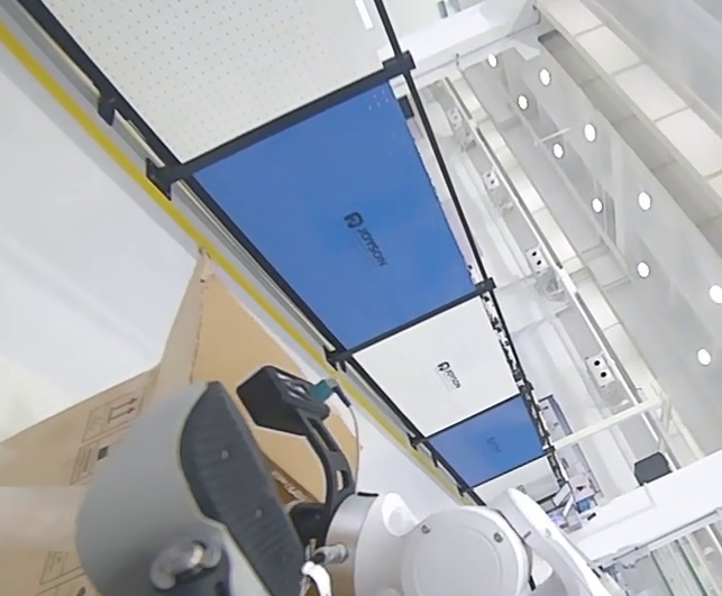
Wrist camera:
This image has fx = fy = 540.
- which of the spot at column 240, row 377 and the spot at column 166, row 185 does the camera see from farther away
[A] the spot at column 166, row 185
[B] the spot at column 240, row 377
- A
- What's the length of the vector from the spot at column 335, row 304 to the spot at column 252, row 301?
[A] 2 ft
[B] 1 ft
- A
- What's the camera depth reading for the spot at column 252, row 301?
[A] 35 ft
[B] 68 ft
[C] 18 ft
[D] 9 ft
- D
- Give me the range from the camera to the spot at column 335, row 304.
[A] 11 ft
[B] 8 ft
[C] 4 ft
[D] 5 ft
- A
